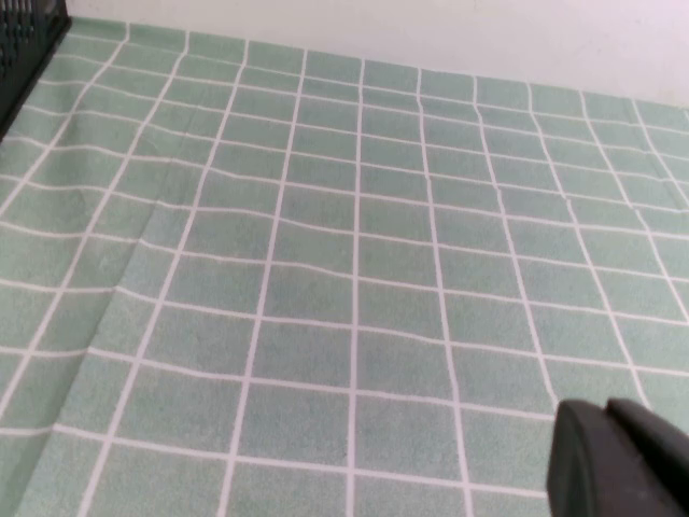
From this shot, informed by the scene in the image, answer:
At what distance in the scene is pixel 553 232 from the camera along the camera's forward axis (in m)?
0.467

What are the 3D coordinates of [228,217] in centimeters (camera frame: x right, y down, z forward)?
(-6.9, -3.1, 41.8)

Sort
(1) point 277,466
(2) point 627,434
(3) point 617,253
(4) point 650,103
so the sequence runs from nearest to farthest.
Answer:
(2) point 627,434, (1) point 277,466, (3) point 617,253, (4) point 650,103

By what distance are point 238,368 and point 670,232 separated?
35.1 cm

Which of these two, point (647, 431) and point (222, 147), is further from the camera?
point (222, 147)

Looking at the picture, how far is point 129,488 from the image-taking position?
27.4cm

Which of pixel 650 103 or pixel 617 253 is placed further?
pixel 650 103

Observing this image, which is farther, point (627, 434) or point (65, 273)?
point (65, 273)

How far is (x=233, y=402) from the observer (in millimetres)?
315

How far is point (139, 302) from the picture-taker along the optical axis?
0.351 m

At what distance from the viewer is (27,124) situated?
0.454m

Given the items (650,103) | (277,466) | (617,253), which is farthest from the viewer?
(650,103)

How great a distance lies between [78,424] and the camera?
11.47 inches

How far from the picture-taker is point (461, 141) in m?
0.543

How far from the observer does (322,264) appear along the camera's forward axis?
40.0 centimetres

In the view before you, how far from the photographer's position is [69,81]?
50.5cm

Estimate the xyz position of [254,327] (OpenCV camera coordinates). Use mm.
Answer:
(-44, 34, 352)

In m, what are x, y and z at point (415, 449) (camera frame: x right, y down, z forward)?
(0.038, 0.088, 0.313)

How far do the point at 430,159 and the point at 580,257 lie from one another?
137mm

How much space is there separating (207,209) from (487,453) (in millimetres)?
226

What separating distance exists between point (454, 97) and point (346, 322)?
1.040ft

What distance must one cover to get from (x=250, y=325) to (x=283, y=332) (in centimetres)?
1.8

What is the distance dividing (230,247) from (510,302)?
6.92 inches
